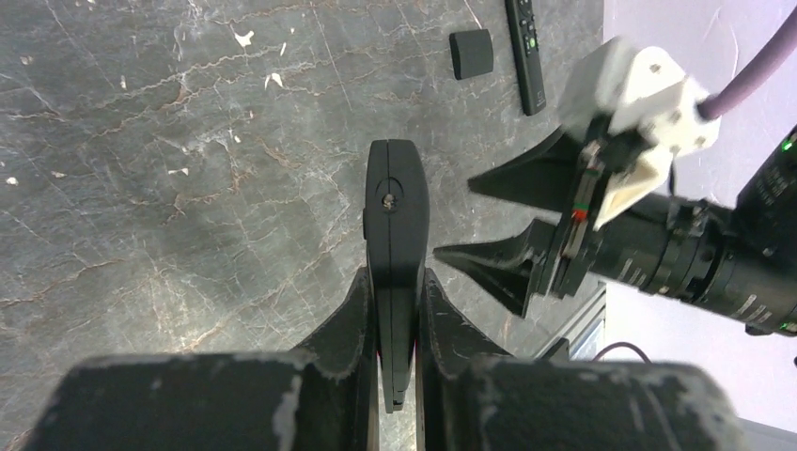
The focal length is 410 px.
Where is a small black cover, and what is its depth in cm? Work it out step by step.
Location: (470, 53)
Edges: (468, 30), (475, 75)
Size in the image = √((475 − 468)² + (75 − 30)²) = 46 px
Physical size ≈ 3.9 cm
Depth = focal length × physical size / size in the image = 410 × 3.9 / 46 = 34.8 cm
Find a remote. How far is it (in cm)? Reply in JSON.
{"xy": [395, 197], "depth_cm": 9.2}
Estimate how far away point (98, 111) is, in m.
0.166
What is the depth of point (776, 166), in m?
0.170
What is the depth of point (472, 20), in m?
0.358
